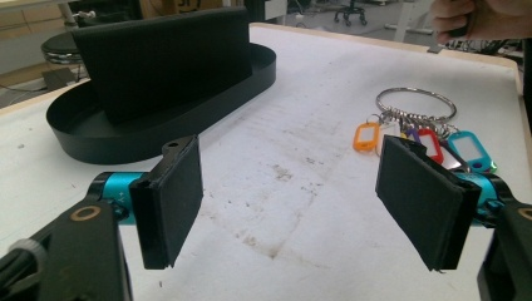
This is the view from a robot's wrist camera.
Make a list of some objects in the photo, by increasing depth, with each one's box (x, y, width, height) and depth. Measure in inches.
1. key ring with colorful tags: [353, 88, 143, 84], 9.6 in
2. black oval tray: [46, 44, 230, 120], 11.9 in
3. black round stool: [41, 31, 42, 33], 37.3 in
4. cardboard box: [23, 5, 38, 18], 62.2 in
5. cardboard box: [29, 19, 35, 14], 63.4 in
6. office chair: [334, 0, 34, 26], 138.6 in

